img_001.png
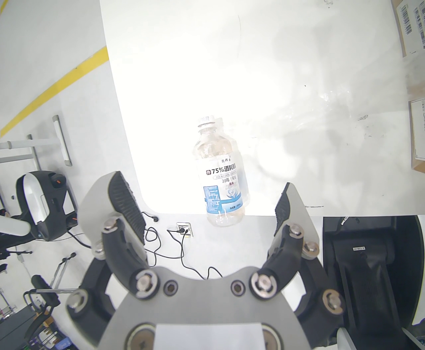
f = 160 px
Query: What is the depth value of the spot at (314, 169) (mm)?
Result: 243 mm
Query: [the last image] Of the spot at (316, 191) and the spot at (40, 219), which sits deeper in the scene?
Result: the spot at (40, 219)
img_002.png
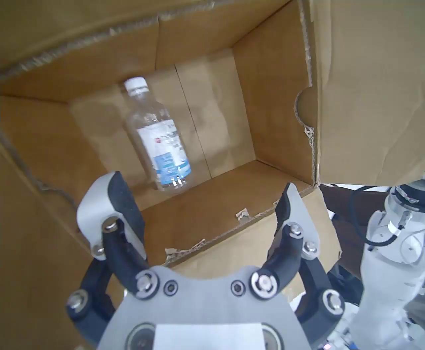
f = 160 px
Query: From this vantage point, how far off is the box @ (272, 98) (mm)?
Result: 247 mm
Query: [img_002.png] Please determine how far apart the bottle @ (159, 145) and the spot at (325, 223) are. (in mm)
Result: 282 mm
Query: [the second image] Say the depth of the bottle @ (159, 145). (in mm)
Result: 238 mm
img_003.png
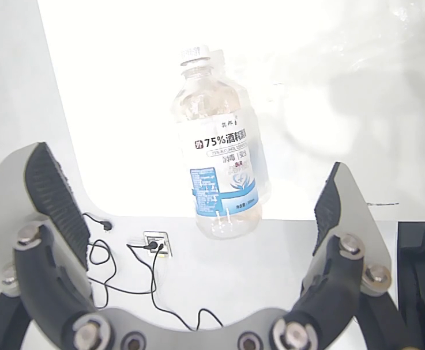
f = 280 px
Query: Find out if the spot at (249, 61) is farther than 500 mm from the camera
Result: nope
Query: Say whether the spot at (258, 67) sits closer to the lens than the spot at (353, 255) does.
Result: nope
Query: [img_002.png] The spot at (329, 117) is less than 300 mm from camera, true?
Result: yep
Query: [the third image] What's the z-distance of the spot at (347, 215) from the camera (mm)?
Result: 101 mm
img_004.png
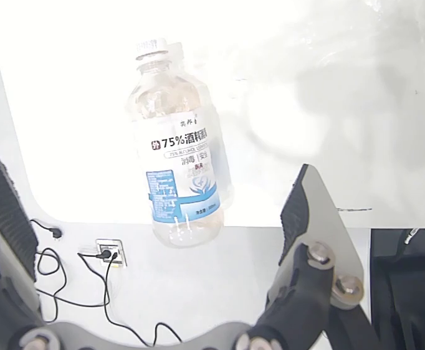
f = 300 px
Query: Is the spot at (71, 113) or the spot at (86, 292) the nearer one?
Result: the spot at (71, 113)
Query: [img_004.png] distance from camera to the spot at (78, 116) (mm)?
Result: 309 mm
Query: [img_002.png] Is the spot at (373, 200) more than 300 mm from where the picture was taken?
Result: yep
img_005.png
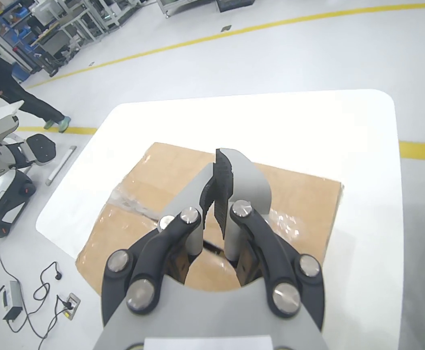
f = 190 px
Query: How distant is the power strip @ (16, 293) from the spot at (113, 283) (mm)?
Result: 2020 mm
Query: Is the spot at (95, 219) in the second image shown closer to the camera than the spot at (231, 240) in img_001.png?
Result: yep
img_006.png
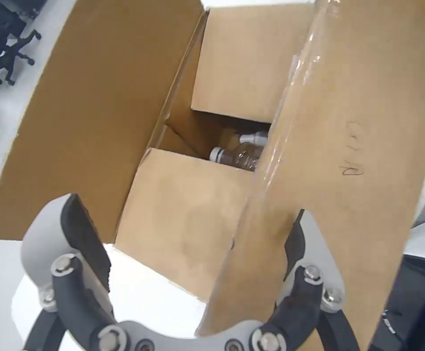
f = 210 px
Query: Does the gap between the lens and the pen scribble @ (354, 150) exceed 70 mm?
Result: yep
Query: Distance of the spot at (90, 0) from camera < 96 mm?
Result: nope
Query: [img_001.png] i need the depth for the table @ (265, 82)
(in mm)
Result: 238 mm
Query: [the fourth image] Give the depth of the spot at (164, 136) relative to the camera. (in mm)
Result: 236 mm
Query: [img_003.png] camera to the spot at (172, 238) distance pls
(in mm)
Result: 1114 mm
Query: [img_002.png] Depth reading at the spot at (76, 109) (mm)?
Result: 235 mm
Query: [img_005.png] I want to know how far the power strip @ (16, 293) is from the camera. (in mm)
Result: 1322 mm
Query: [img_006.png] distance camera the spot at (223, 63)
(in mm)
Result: 279 mm
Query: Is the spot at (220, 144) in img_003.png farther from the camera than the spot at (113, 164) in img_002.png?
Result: nope
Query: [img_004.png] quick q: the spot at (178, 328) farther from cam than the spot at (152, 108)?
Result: yep
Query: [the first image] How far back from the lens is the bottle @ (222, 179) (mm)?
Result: 242 mm
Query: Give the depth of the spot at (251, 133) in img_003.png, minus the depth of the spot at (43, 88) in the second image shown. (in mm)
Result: 141 mm
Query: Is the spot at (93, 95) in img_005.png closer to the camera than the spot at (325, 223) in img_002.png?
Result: nope
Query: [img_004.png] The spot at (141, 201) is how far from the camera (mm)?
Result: 326 mm
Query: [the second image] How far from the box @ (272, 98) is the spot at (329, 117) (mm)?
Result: 92 mm
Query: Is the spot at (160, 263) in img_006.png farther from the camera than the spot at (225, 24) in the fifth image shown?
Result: nope
